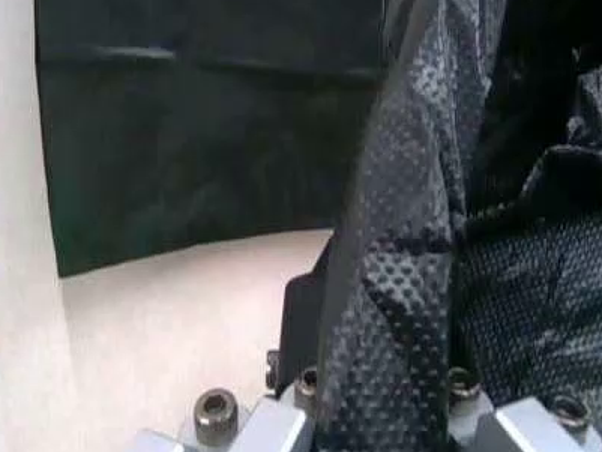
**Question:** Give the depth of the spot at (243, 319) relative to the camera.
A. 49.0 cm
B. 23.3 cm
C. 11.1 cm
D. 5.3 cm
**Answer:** A. 49.0 cm

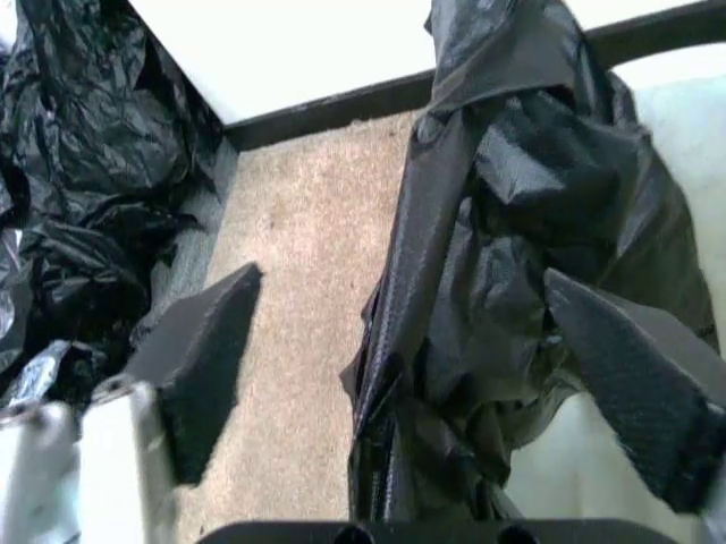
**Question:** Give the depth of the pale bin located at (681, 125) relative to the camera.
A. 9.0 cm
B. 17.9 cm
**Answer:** B. 17.9 cm

